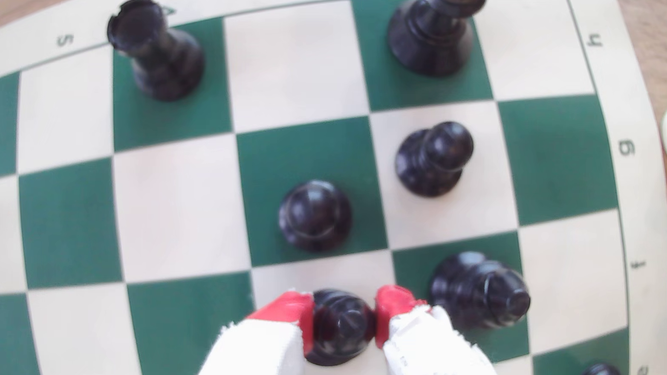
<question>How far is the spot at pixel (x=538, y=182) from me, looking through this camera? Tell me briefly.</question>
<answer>Seen from the camera, the spot at pixel (x=538, y=182) lies at a depth of 14.2 cm.</answer>
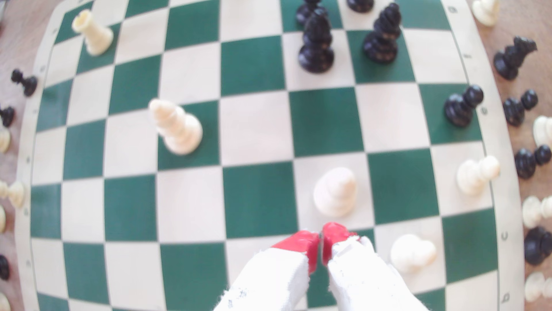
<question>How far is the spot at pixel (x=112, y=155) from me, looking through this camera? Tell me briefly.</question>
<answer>Seen from the camera, the spot at pixel (x=112, y=155) lies at a depth of 18.5 cm.</answer>
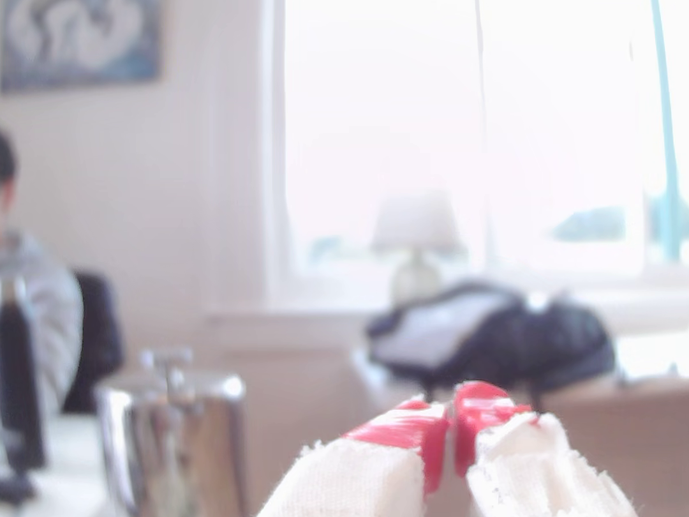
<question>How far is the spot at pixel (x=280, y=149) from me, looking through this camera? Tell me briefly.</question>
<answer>Seen from the camera, the spot at pixel (x=280, y=149) lies at a depth of 164.4 cm.</answer>
